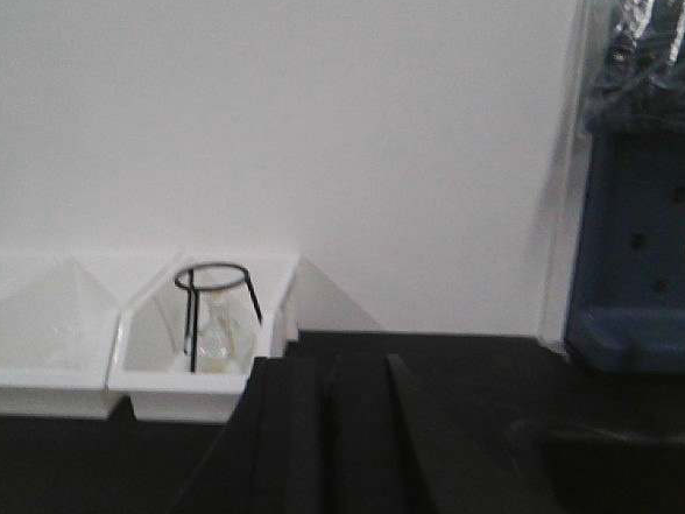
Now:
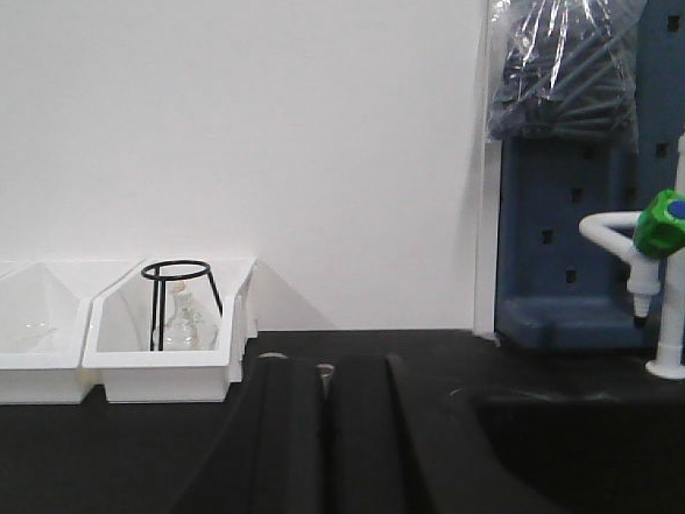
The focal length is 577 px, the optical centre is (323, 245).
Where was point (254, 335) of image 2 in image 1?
[295, 338]
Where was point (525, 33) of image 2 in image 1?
[639, 3]
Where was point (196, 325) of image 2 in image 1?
[232, 334]
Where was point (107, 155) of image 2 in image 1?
[137, 137]
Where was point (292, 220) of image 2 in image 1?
[341, 213]
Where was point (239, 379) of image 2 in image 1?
hidden
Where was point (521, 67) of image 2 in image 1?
[630, 46]
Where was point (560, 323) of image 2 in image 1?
[649, 348]
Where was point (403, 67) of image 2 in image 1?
[478, 37]
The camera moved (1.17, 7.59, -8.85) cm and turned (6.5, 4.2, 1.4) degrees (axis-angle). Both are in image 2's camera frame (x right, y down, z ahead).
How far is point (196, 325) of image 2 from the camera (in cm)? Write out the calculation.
In image 1: (232, 334)
Lens distortion: small
With the camera's turn undone = (232, 334) rotated by (-6.5, -4.2, -1.4) degrees = (188, 407)
Parallax in y = 407 - 325 = 82 px
Pixels from centre = 407 - 245 = 162 px
Depth = (focal length * move down - pixels from centre * move ahead) / parallax = (577 * 7.59 - 162 * (-8.85)) / 82 = (4379.43 - (-1433.7)) / 82 = 5813.13 / 82 = 70.9 cm
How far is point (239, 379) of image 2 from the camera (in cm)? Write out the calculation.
In image 1: hidden, so can't triangulate
Depth ~ 67.8 cm
